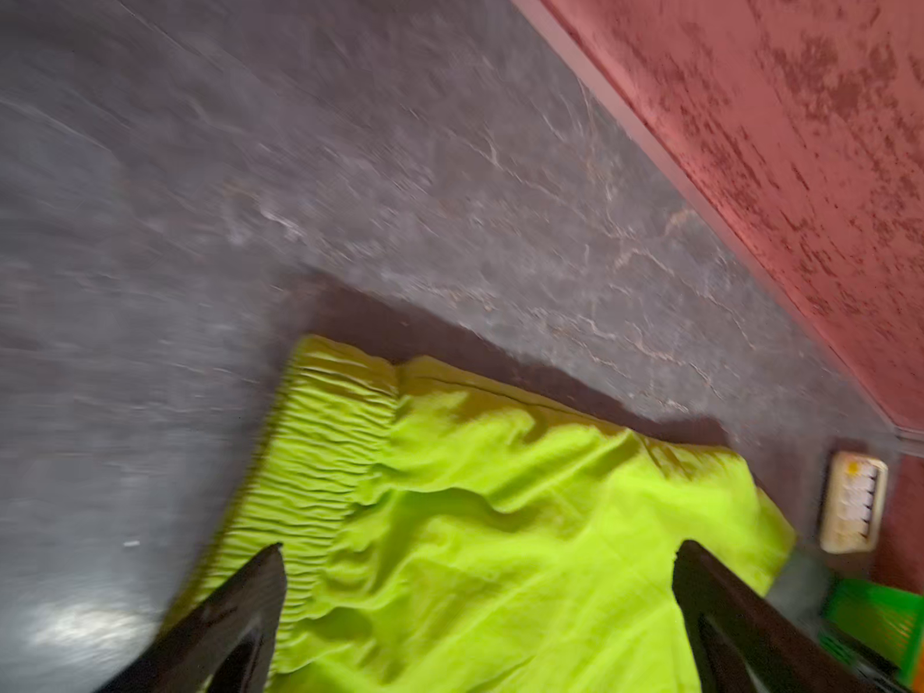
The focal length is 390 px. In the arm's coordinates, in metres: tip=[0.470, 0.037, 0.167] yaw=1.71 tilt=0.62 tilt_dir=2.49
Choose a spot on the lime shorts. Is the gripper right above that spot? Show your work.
Lime shorts: pixel (500, 539)
Where the gripper would land: (374, 446)
Error right in the image ≈ 0.082 m
Error up in the image ≈ -0.072 m
Image right, in the arm's axes = (cos(yaw), sin(yaw)) = (cos(1.71), sin(1.71)) = (-0.139, 0.990)
Image up, in the arm's axes = (-sin(yaw), cos(yaw)) = (-0.990, -0.139)
Move = error right × image right + error up × image up = 0.082 × (-0.139, 0.990) + (-0.072) × (-0.990, -0.139) = (0.060, 0.091) m
Target = tip + move = (0.470, 0.037) + (0.060, 0.091) = (0.530, 0.128) m
Length of the move = √(0.060² + 0.091²) = 0.109 m
Lined up (within 0.02 m)? 0.109 ≥ 0.02, so no
